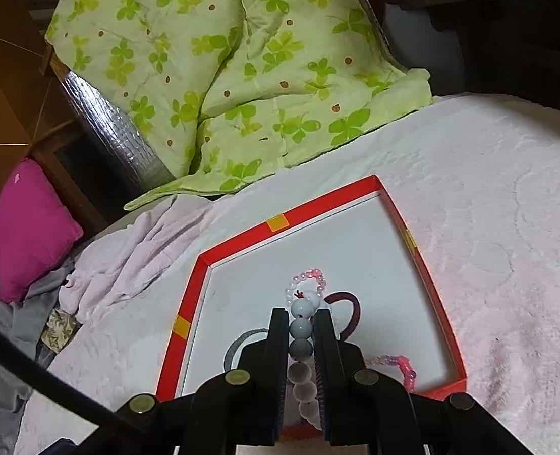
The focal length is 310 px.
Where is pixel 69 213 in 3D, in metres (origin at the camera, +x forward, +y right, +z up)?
(0.764, -0.625, 0.045)

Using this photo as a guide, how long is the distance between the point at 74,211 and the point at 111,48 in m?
0.526

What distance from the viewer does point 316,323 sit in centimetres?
11.6

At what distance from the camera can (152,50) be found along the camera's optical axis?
2.422ft

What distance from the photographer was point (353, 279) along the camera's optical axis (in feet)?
0.936

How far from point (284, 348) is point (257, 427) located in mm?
33

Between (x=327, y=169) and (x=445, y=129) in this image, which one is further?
(x=327, y=169)

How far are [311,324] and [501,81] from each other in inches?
39.28

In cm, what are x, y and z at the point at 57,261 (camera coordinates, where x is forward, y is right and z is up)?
(73.6, -65.5, -9.4)

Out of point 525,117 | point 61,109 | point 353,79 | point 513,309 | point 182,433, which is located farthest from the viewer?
point 61,109

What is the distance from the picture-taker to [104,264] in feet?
2.033

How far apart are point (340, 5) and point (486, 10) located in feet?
1.511

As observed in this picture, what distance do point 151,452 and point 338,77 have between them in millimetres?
769

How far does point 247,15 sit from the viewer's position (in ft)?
2.300

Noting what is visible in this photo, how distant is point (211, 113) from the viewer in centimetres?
79.8

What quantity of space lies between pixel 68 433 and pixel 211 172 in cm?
65.2

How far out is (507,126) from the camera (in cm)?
34.1

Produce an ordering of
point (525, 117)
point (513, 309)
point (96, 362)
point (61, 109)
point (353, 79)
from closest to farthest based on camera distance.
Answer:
point (513, 309) < point (525, 117) < point (96, 362) < point (353, 79) < point (61, 109)

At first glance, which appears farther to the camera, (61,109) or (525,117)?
(61,109)

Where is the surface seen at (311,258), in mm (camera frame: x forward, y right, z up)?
(340, 35, -34)

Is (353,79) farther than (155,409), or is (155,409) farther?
(353,79)

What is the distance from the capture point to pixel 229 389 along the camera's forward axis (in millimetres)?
73

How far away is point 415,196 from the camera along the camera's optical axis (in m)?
0.338
